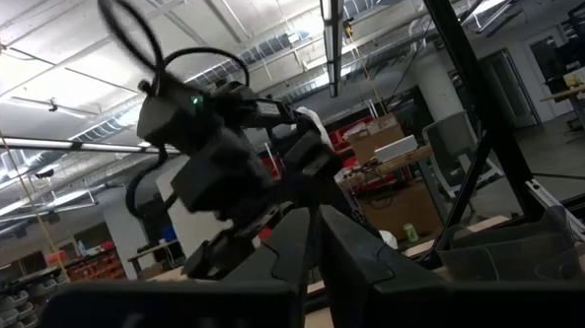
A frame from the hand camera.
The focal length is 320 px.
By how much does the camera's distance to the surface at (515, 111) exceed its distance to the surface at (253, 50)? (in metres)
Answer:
1.05 m.
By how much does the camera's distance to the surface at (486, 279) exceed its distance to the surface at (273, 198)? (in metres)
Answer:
0.19 m.
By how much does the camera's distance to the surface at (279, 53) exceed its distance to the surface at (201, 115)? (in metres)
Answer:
3.97 m.
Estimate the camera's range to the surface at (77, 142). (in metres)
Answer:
4.30 m.
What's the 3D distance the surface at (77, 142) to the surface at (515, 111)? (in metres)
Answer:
6.59 m.
